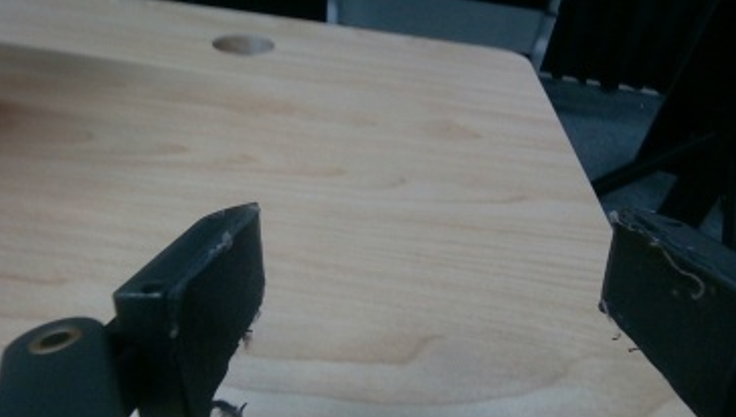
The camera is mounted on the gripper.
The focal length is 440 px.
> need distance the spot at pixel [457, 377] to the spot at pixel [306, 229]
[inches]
3.6 in.
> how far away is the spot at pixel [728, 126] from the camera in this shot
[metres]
0.981 m.
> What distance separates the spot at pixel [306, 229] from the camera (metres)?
0.197 m.
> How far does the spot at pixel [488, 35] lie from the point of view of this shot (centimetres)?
145.3 cm.
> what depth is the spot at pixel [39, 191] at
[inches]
7.9 in.
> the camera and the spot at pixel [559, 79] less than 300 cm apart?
Yes.
